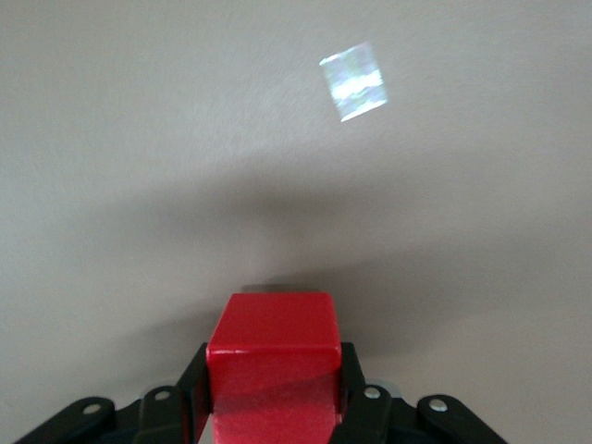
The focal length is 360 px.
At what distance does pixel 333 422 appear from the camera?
5.31 inches

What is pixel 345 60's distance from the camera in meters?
0.168

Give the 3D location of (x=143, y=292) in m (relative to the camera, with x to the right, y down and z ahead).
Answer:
(-0.081, 0.035, 0.186)

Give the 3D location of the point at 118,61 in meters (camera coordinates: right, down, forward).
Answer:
(-0.083, -0.076, 0.164)

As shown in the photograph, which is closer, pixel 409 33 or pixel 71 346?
pixel 409 33

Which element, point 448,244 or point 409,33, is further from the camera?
point 448,244

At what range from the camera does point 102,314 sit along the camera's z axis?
0.187 m

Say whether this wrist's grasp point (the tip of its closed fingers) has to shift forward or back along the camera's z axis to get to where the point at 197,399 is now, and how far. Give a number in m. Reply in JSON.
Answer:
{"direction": "back", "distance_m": 0.037}

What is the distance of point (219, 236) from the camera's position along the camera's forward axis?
182mm

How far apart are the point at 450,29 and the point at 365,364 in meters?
0.176

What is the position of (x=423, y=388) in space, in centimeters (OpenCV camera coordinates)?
(7.1, 9.2, 20.2)

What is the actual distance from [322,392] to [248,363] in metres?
0.030

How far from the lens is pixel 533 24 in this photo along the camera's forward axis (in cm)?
16.8

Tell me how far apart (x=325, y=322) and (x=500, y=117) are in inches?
5.19

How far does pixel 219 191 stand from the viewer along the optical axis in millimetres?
178

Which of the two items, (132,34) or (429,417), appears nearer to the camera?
(429,417)

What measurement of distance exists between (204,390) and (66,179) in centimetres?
12.2

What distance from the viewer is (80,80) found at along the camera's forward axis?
165mm

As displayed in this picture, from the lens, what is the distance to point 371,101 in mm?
172

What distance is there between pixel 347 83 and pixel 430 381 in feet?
0.547

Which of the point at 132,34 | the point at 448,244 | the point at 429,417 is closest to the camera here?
the point at 429,417

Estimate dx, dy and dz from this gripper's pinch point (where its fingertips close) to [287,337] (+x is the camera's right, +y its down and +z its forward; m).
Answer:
(0.006, -0.020, -0.028)

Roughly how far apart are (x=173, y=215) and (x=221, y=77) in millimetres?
71

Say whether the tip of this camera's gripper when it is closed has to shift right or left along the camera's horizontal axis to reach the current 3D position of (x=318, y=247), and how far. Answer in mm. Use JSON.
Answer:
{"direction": "right", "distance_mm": 21}

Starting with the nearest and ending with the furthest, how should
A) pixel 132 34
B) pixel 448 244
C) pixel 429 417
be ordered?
pixel 429 417 < pixel 132 34 < pixel 448 244

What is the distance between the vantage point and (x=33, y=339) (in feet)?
0.618

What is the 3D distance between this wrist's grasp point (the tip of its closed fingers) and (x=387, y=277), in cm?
7.1
